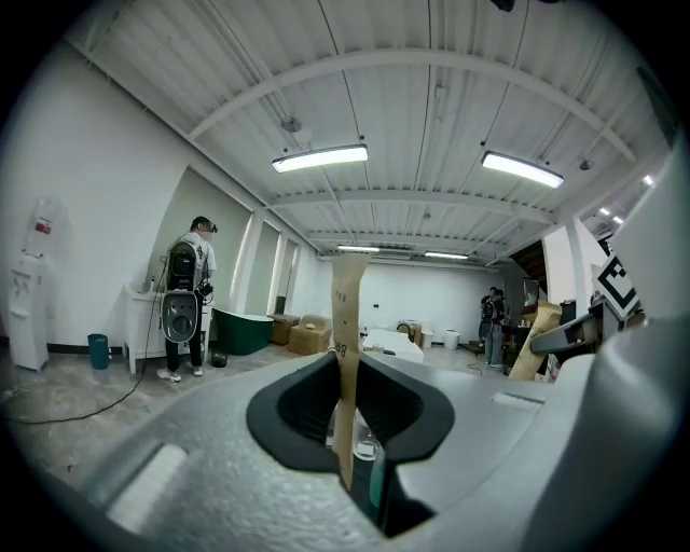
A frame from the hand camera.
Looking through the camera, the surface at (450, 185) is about 2.1 m away.
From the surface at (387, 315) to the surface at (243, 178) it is 4.9 m.
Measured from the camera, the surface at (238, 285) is 2.8 m away.
